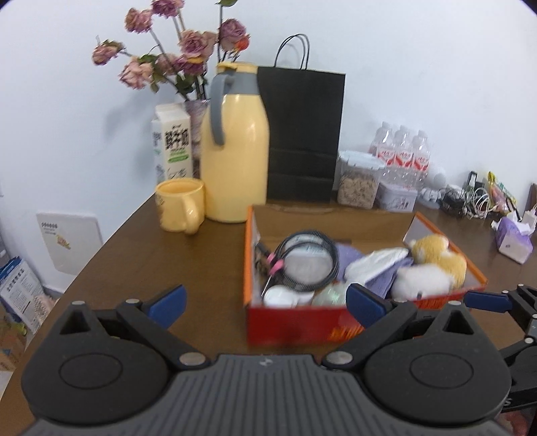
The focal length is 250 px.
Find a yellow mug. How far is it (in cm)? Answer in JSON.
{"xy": [181, 210], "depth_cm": 43.5}
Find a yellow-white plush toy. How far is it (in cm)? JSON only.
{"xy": [433, 265], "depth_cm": 27.5}
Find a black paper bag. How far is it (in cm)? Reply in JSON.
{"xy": [304, 134], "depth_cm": 56.4}
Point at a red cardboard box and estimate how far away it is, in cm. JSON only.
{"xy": [295, 322], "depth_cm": 22.8}
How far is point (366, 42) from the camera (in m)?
0.527
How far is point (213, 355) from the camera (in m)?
0.241
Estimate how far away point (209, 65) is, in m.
0.563
